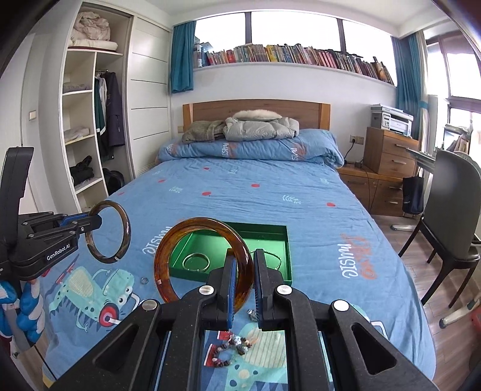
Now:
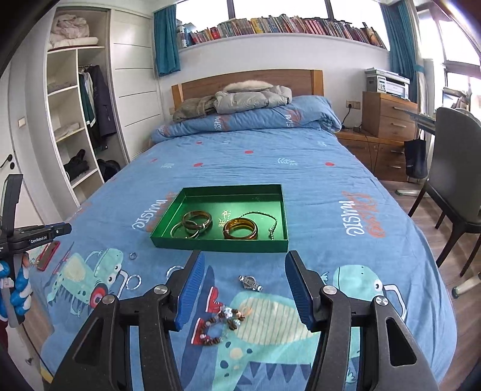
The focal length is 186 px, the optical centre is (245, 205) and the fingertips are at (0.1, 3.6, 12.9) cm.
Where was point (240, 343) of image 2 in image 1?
[247, 366]
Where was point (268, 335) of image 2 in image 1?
[271, 359]
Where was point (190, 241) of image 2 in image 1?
[201, 274]
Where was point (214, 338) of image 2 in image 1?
[225, 361]
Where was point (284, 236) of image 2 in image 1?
[288, 277]
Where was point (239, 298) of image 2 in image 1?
[247, 328]
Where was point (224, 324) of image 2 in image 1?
[233, 350]
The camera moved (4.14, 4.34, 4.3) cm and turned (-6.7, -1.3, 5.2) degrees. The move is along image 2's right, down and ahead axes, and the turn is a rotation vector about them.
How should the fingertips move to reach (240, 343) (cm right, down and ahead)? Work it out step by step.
Same point in image 1: (247, 366)
Lens distortion: too large to triangulate
Estimated depth ≈ 21.9 cm
Right of the camera ≈ -0.6 cm
Down from the camera ≈ 20.4 cm
Offset = (right, down, depth) − fingertips = (-0.6, 20.4, 21.9) − (0.1, 3.6, 12.9) = (-0.7, 16.8, 9.0) cm
Is that point where the fingertips would close? no
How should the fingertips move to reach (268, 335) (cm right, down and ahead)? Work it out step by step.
Same point in image 1: (271, 359)
Lens distortion: too large to triangulate
Estimated depth ≈ 22.6 cm
Right of the camera ≈ 3.4 cm
Down from the camera ≈ 19.4 cm
Offset = (right, down, depth) − fingertips = (3.4, 19.4, 22.6) − (0.1, 3.6, 12.9) = (3.3, 15.8, 9.7) cm
Is that point where the fingertips would close? no
